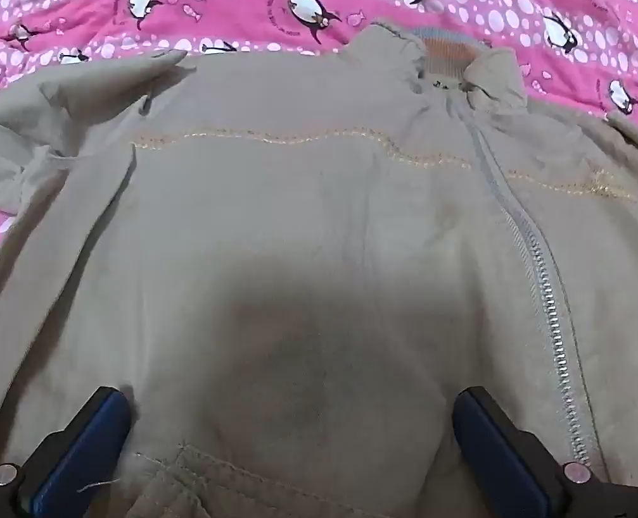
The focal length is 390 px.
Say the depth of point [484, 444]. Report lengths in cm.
About 8.3 cm.
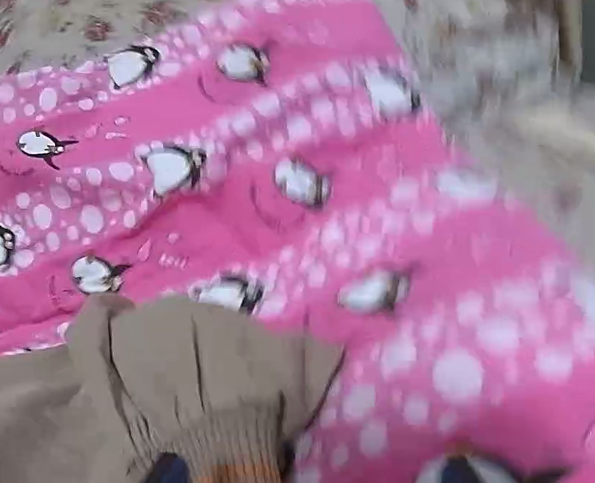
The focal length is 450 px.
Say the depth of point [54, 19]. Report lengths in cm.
About 36.7 cm.
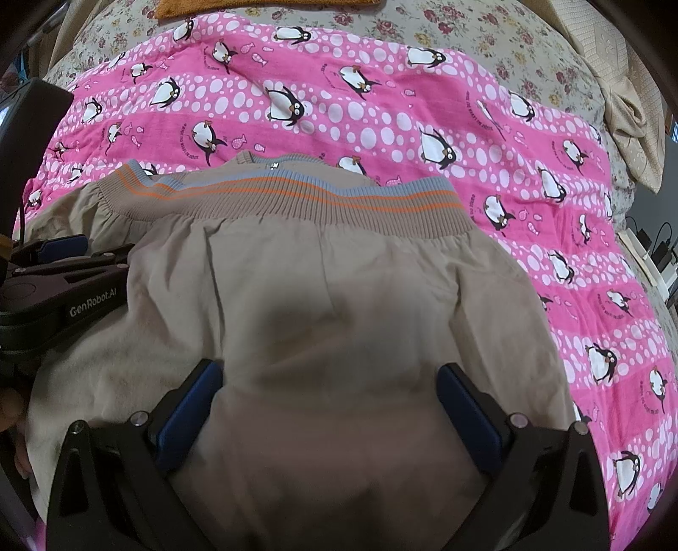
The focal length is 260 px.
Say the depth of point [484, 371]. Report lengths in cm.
About 10.3 cm.
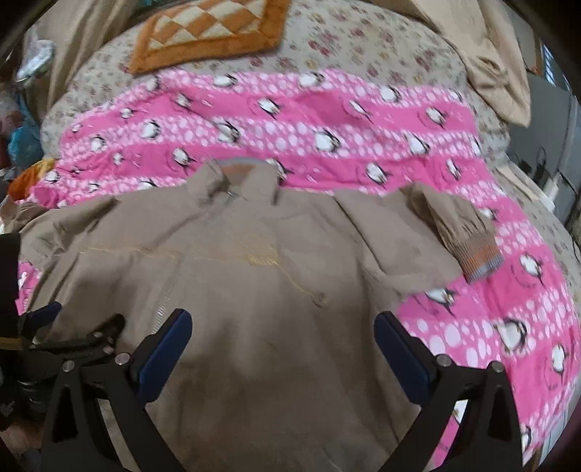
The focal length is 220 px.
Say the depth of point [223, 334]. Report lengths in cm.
About 15.3 cm.
